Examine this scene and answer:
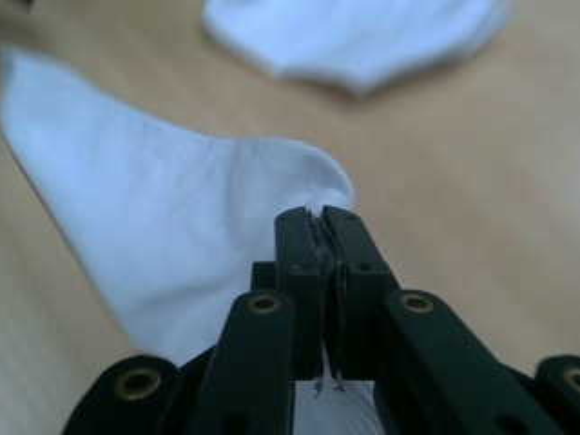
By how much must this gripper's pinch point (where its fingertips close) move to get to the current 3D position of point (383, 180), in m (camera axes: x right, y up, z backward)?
(0.034, 0.022, -0.057)

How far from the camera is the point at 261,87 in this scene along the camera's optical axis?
19.1 cm

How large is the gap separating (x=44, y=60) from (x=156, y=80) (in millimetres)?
60

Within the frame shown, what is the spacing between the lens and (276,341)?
0.201ft

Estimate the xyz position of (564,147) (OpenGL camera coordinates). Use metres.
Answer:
(0.125, 0.032, -0.181)

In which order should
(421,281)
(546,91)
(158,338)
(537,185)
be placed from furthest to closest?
(546,91), (537,185), (421,281), (158,338)

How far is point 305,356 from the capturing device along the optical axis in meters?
0.078

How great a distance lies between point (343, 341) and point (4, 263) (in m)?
0.139

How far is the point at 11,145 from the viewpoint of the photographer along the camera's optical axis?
0.560 ft

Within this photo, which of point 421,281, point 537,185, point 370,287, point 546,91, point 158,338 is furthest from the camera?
point 546,91

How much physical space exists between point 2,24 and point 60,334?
176 mm

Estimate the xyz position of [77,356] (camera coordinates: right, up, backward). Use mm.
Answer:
(-74, -48, -134)

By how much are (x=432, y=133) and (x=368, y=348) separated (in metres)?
0.133

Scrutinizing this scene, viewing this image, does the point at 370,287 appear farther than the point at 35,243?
No

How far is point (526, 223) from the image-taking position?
163 millimetres

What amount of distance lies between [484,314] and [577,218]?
6.2 centimetres

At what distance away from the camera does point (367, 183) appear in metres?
0.169

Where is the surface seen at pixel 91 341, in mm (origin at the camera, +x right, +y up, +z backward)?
(-70, -44, -137)

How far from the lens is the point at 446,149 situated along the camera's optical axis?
17.9 cm

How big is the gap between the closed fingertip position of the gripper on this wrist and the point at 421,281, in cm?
6.0

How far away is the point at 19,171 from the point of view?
0.166 m

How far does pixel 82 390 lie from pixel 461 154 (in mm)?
176

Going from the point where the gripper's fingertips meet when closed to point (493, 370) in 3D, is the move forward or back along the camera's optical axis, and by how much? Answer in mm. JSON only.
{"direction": "back", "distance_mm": 57}

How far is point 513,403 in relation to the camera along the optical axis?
0.050m

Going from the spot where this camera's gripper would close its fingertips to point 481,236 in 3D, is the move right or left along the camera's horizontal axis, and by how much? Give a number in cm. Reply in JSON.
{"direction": "right", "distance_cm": 7.1}

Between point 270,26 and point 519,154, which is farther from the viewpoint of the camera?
point 270,26
